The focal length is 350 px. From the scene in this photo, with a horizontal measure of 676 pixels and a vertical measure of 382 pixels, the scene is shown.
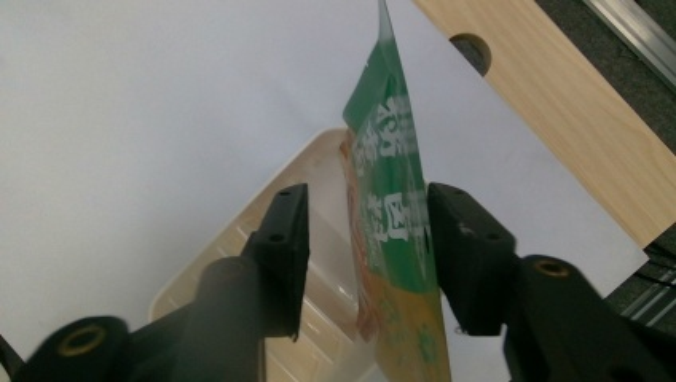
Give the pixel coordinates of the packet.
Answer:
[391, 215]

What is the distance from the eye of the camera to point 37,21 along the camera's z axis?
328 mm

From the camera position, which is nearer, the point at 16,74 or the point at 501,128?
the point at 501,128

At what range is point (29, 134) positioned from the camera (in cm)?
33.0

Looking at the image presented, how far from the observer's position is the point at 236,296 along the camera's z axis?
64 millimetres

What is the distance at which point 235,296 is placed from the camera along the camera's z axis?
2.53 inches

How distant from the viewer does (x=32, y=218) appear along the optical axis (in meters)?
0.33

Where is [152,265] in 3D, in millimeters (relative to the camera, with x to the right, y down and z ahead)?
(-174, 69, 325)

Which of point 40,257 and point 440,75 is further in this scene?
point 40,257

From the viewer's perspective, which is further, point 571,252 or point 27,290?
point 27,290

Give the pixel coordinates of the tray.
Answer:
[322,239]

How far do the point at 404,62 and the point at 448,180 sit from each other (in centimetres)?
11.3

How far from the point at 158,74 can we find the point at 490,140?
0.31 meters

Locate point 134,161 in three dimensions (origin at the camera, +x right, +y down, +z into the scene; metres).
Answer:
(-0.190, -0.029, 0.324)

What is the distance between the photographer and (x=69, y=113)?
12.89 inches

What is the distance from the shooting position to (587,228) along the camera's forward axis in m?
0.30

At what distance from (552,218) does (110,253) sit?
408mm

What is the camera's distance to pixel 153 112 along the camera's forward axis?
1.057 ft

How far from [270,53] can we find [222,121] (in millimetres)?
77
